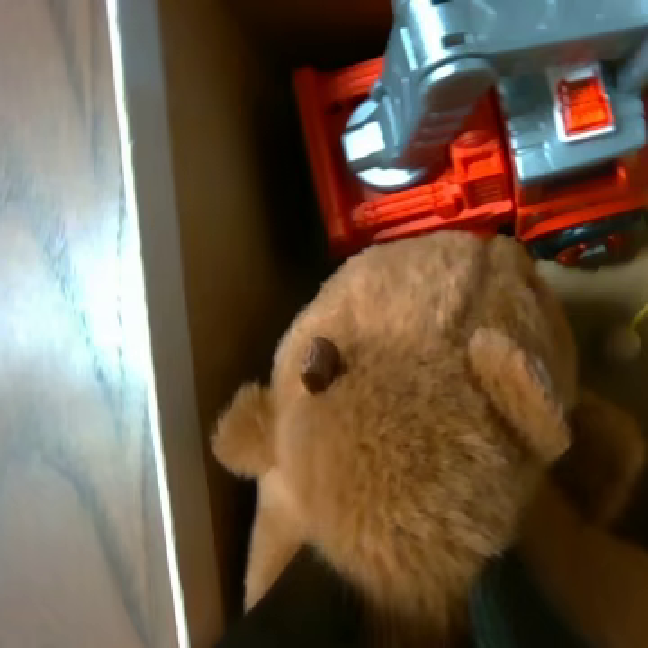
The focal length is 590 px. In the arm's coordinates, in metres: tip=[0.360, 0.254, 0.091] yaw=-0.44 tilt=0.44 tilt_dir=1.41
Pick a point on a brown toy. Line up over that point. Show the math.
Brown toy: at (407, 429)
Spot straight below the gripper: (403, 536)
Offset right in the image: about 0.003 m
Offset up in the image: about 0.021 m
Image right, in the arm's axes = (cos(yaw), sin(yaw)) = (cos(-0.44), sin(-0.44)) = (0.905, -0.426)
Image up, in the arm's axes = (-sin(yaw), cos(yaw)) = (0.426, 0.905)
Move = offset right * image right + offset up * image up = 0.003 * (0.905, -0.426) + 0.021 * (0.426, 0.905) = (0.012, 0.018) m
New position = tip + move = (0.360, 0.254) + (0.012, 0.018) = (0.372, 0.272) m
Distance to move = sqrt(0.012^2 + 0.018^2) = 0.022 m
Lined up already (within 0.02 m)? 0.022 >= 0.02, so no
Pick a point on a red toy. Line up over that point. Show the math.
Red toy: at (576, 218)
Spot straight below the gripper: (403, 536)
Offset right in the image: about 0.034 m
Offset up in the image: about 0.059 m
Image right, in the arm's axes = (cos(yaw), sin(yaw)) = (cos(-0.44), sin(-0.44)) = (0.905, -0.426)
Image up, in the arm's axes = (-sin(yaw), cos(yaw)) = (0.426, 0.905)
Move = offset right * image right + offset up * image up = 0.034 * (0.905, -0.426) + 0.059 * (0.426, 0.905) = (0.056, 0.039) m
New position = tip + move = (0.360, 0.254) + (0.056, 0.039) = (0.416, 0.293) m
Distance to move = sqrt(0.056^2 + 0.039^2) = 0.068 m
Lined up already (within 0.02 m)? 0.068 >= 0.02, so no
